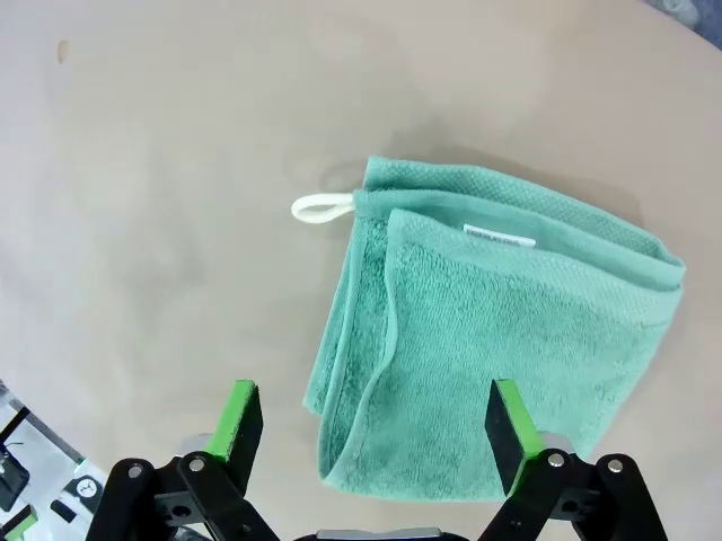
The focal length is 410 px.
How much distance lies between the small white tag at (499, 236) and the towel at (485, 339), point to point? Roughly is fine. They're about 5 centimetres apart.
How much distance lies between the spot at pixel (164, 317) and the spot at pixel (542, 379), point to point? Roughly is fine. They're about 26 centimetres apart.
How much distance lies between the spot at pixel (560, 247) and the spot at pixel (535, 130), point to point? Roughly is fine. They're about 6 centimetres apart.
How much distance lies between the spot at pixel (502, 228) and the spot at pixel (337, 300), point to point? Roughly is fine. They're about 10 centimetres apart.
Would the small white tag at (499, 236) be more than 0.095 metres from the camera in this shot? Yep.
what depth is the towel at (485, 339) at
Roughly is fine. Estimated at 19 centimetres.
